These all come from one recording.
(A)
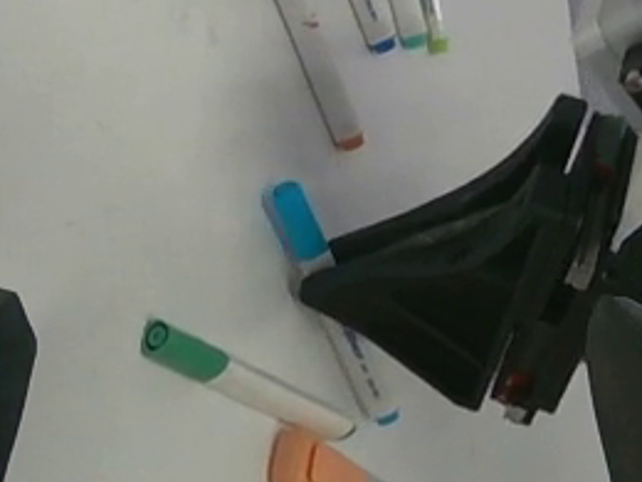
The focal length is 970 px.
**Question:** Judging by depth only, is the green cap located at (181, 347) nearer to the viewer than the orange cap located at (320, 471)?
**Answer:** Yes.

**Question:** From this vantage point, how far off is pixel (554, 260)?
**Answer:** Approx. 0.295 m.

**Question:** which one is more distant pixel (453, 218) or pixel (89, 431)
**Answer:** Pixel (453, 218).

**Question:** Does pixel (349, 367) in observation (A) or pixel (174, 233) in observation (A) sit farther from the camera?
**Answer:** Pixel (349, 367) in observation (A).

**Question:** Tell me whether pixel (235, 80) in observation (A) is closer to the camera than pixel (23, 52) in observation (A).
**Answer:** No.

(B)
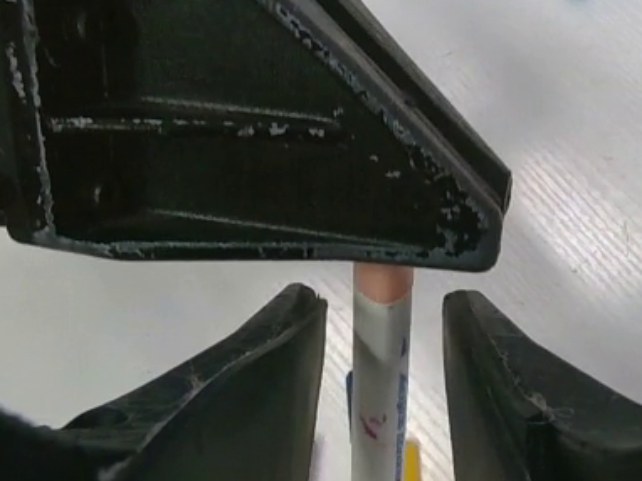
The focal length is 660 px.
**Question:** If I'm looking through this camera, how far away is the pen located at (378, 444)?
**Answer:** Approx. 0.148 m.

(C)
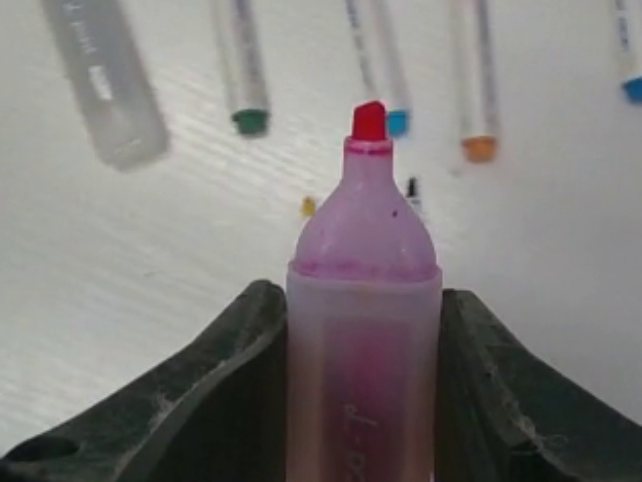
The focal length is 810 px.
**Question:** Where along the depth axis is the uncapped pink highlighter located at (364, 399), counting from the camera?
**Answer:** Approx. 0.116 m.

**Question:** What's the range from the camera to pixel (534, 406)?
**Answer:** Approx. 0.087 m.

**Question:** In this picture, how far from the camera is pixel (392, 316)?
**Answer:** Approx. 0.116 m.

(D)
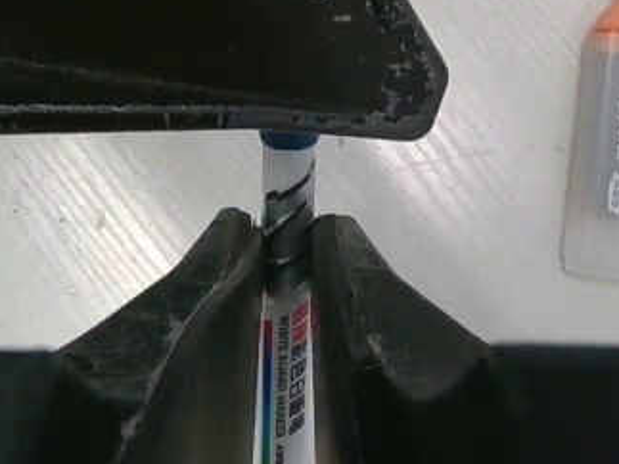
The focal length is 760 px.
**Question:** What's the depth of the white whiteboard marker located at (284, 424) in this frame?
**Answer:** Approx. 0.168 m.

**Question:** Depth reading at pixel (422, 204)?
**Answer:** Approx. 0.256 m.

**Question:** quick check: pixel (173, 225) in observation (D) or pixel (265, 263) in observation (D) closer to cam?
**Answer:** Pixel (265, 263) in observation (D).

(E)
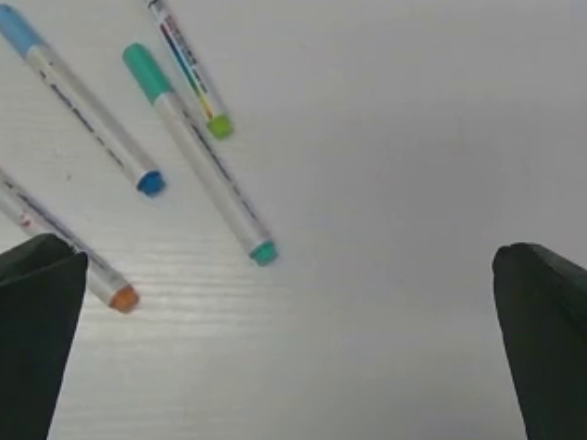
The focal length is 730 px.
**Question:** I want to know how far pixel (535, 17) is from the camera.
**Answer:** Approx. 0.366 m.

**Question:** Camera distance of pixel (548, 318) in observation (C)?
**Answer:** Approx. 0.277 m.

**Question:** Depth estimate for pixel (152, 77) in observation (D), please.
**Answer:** Approx. 0.095 m.

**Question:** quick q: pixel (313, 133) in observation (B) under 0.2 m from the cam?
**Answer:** Yes.

